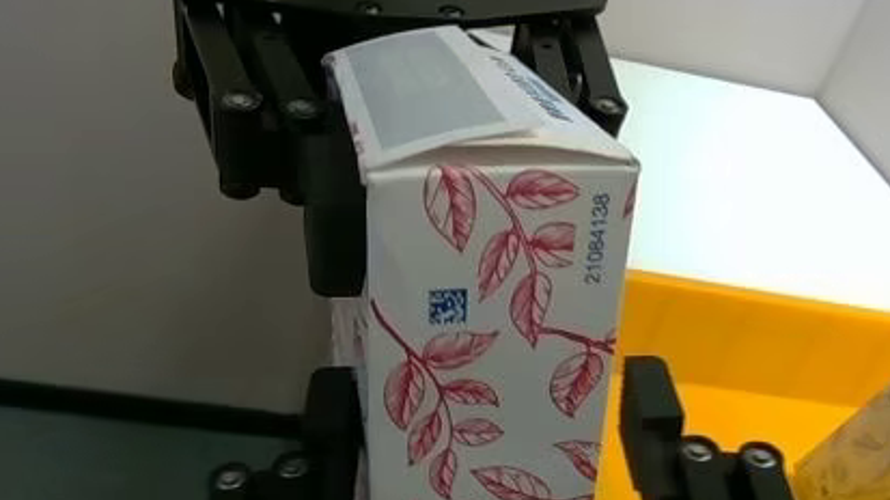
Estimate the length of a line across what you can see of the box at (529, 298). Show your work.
Real size ~ 3.8 cm
Edges: (360, 310), (621, 292)
Apparent size = sqrt((621 - 360)**2 + (310 - 292)**2) = 262 px
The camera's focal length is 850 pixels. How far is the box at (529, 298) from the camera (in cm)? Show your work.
Depth = focal length * real size / apparent size = 850 * 3.8 / 262 = 12.3 cm
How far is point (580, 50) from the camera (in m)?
0.171
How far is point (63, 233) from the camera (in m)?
1.002
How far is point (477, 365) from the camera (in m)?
0.126
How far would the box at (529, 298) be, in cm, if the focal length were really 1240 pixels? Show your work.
Depth = focal length * real size / apparent size = 1240 * 3.8 / 262 = 18.0 cm
